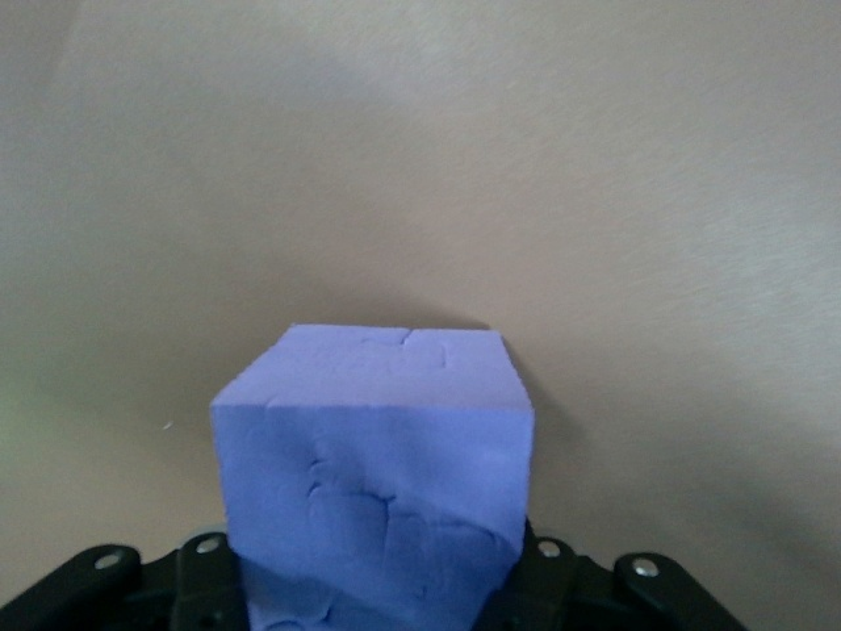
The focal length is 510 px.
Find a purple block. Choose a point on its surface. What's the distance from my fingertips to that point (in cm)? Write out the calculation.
Where the fingertips would meet: at (392, 513), depth ≈ 16.4 cm
Purple block: at (375, 446), depth ≈ 10.6 cm
Ahead = object depth − fingertip depth = 10.6 − 16.4 = -5.8 cm
Right of the fingertips ≈ 0.0 cm
Down from the fingertips ≈ -3.6 cm
Straight-line distance = √(ahead² + right² + down²) = √((-5.8)² + 0.0² + (-3.6)²) = 6.8 cm
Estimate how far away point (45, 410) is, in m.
0.185
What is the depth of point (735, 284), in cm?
13.9
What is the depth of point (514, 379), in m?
0.120
